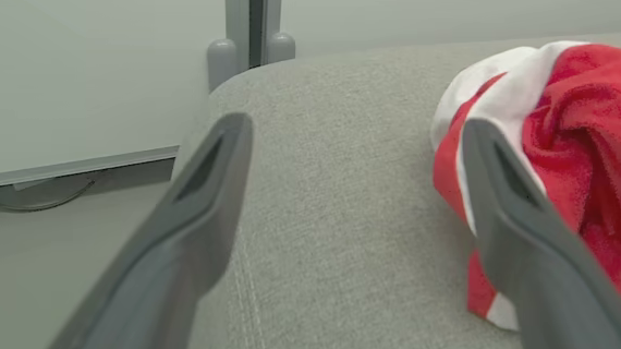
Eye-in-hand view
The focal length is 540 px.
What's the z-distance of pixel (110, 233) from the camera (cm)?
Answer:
Approximately 75.3 cm.
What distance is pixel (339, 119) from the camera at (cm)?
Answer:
Approximately 36.2 cm.
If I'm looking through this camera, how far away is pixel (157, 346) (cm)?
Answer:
Approximately 7.1 cm.
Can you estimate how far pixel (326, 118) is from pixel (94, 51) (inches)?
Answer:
Approximately 15.8 in.
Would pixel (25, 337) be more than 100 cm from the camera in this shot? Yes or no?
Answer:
No.
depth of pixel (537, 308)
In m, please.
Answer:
Approximately 0.073 m.
